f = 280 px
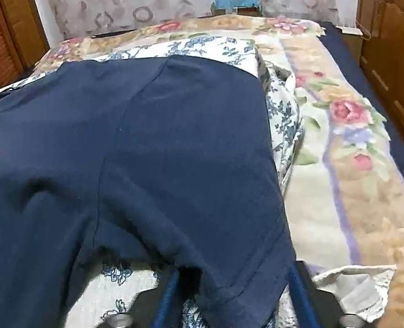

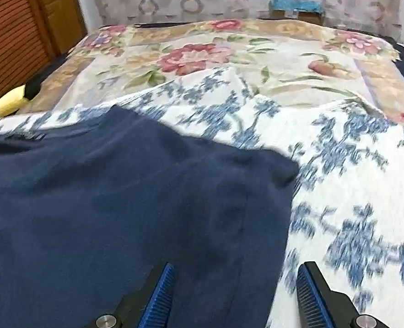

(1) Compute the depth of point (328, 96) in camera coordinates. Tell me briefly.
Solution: Depth: 64.2 cm.
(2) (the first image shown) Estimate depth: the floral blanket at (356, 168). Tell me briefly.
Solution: 48.5 cm or so.
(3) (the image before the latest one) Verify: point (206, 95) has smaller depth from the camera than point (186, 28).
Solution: yes
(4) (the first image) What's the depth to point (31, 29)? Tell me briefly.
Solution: Approximately 172.1 cm.
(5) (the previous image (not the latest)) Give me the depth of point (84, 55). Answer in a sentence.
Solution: Its depth is about 121.4 cm.
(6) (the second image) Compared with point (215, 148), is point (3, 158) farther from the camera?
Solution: yes
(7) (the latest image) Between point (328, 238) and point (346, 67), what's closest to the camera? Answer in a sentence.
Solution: Point (328, 238) is nearer.
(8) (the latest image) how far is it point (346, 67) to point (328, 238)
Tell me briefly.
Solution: Estimated: 82.2 cm.
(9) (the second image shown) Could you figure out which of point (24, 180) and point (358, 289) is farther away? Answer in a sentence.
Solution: I think point (24, 180).
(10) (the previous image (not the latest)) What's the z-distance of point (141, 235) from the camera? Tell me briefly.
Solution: Somewhere near 14.8 cm.
